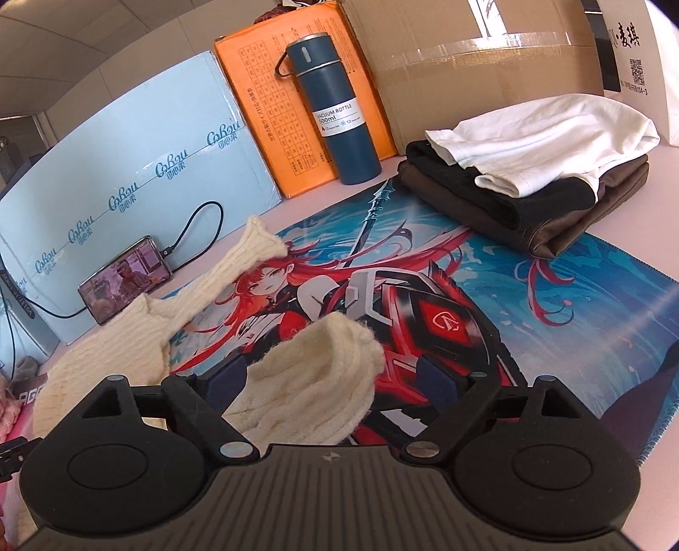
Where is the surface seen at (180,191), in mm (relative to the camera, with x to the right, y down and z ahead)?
(-218, -135, 419)

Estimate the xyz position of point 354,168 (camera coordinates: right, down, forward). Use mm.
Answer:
(37, -164, 431)

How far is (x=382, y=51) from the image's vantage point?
36.6 centimetres

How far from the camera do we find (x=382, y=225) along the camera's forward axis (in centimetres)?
31.0

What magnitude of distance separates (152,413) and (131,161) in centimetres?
43.4

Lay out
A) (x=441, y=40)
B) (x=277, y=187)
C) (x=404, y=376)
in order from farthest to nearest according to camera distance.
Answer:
(x=277, y=187) > (x=441, y=40) > (x=404, y=376)

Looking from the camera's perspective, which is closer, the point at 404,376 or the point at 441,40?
the point at 404,376

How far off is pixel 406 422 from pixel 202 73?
0.488m

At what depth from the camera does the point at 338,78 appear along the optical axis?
35.7 centimetres

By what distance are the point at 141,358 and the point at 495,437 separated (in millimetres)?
293

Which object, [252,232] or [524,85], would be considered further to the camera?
[524,85]

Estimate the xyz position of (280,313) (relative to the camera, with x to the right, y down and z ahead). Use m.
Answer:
(-0.040, 0.025, 0.257)

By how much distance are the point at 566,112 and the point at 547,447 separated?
0.362m

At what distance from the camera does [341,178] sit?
0.457 m

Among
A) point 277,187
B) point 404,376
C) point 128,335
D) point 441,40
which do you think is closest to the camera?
point 404,376

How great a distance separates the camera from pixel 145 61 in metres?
2.667

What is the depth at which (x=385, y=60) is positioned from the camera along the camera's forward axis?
0.375 metres

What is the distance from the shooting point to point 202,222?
1.484 ft

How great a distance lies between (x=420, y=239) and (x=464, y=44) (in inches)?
13.58

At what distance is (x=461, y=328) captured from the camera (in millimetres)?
173

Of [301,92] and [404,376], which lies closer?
[404,376]

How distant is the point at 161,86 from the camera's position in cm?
34.4

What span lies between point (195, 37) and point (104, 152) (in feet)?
12.780
